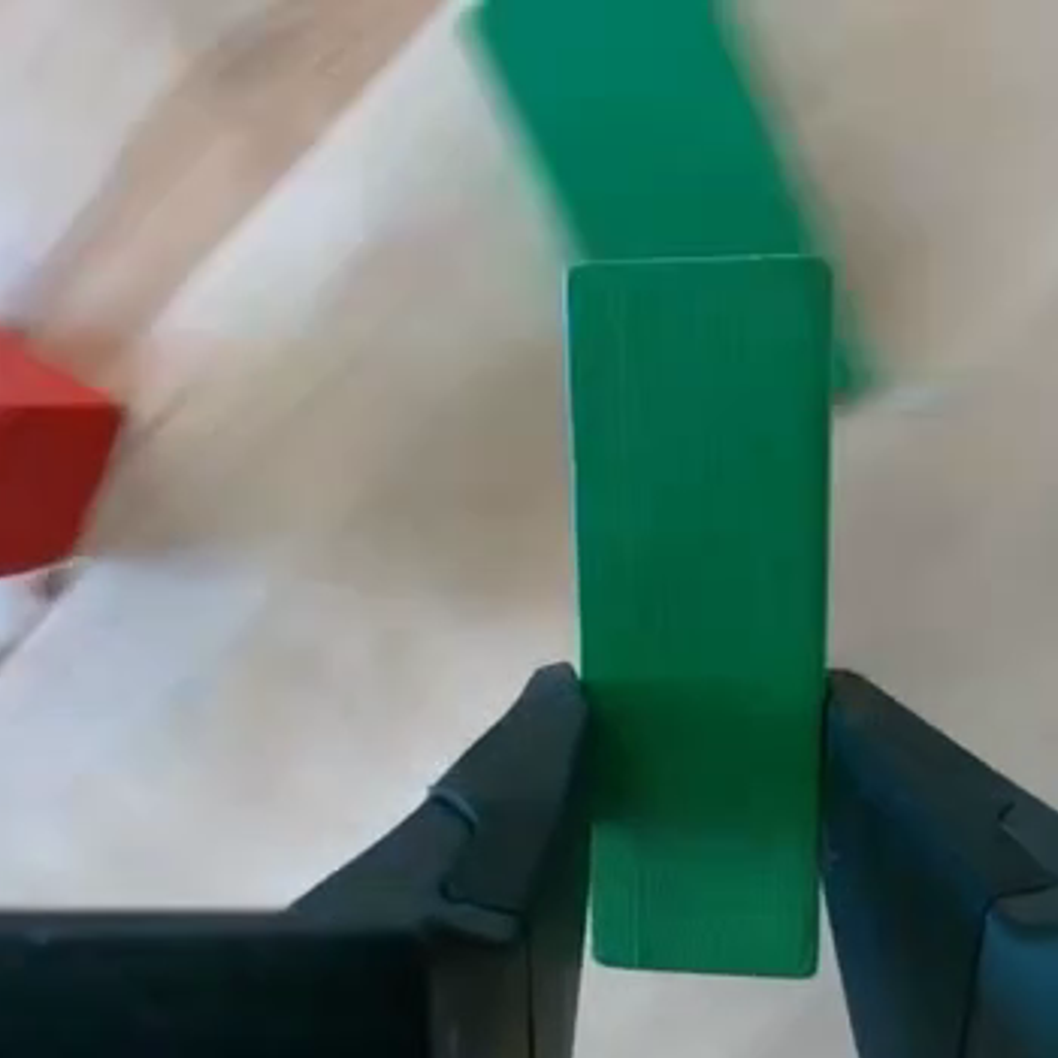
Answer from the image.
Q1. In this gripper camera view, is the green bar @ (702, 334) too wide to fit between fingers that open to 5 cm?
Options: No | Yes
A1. No

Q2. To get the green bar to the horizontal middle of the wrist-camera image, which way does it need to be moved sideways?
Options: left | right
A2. left

